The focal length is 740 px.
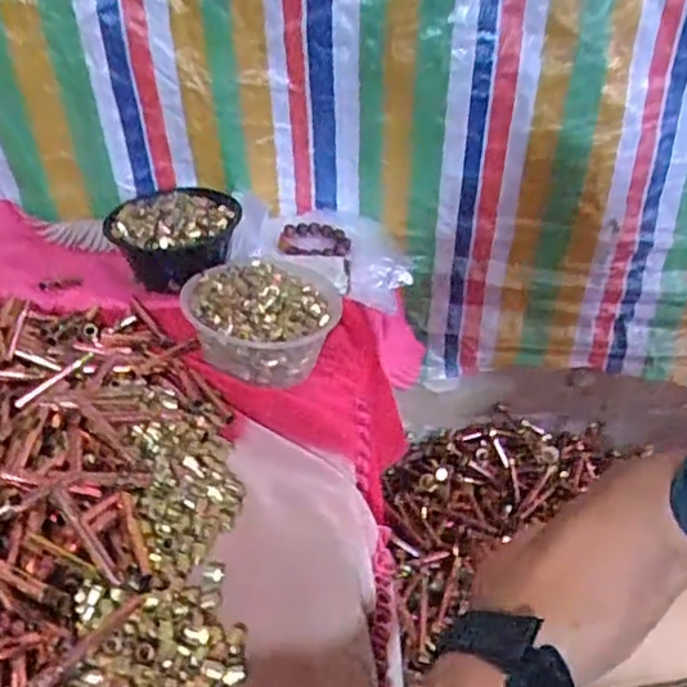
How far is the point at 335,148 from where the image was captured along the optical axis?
100.2cm

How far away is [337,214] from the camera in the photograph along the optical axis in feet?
3.434

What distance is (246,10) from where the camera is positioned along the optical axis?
0.861 meters

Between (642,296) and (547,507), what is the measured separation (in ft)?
1.152

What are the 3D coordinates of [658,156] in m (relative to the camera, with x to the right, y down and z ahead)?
(0.417, -0.248, 0.976)

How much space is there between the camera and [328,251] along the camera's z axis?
965mm

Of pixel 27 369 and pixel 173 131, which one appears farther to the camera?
pixel 173 131

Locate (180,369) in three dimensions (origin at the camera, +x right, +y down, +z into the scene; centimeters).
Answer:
(-16.9, 2.7, 76.6)

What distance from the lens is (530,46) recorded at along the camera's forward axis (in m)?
0.910

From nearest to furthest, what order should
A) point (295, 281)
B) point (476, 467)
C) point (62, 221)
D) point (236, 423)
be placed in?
point (236, 423)
point (295, 281)
point (62, 221)
point (476, 467)

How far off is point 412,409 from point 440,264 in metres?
0.313

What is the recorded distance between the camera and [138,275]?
938 millimetres

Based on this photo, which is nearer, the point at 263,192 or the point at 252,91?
the point at 252,91

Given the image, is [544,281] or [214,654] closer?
[214,654]

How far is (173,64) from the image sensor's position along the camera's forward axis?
0.903 metres

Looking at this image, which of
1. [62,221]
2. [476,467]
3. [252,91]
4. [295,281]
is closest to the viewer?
[295,281]

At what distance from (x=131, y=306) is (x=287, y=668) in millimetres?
479

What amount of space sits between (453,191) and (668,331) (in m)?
0.405

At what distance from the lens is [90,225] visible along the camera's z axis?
3.246ft

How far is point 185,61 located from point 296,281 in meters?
0.324

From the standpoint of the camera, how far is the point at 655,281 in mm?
1074

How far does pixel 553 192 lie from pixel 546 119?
12.2 cm

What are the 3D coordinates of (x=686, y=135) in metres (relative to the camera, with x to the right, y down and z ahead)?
(0.452, -0.274, 0.971)
